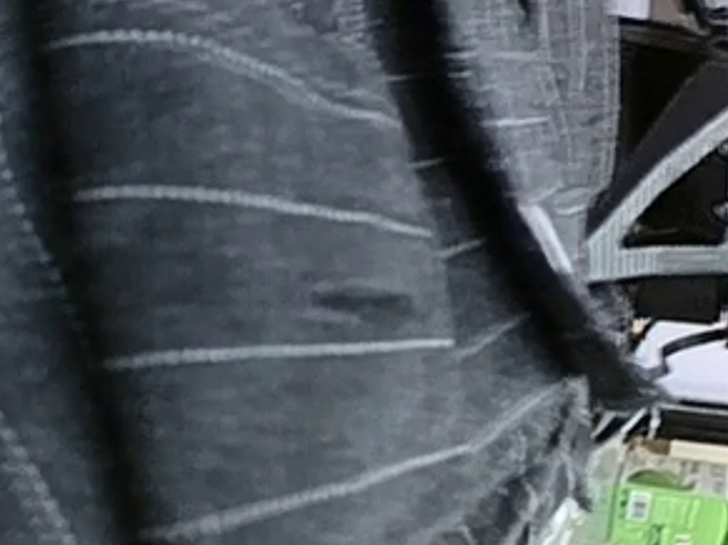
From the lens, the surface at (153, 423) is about 0.066 m away.
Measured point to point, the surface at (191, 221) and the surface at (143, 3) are 0.018 m apart.
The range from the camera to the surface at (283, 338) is 0.078 m.
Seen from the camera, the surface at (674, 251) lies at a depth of 0.227 m.
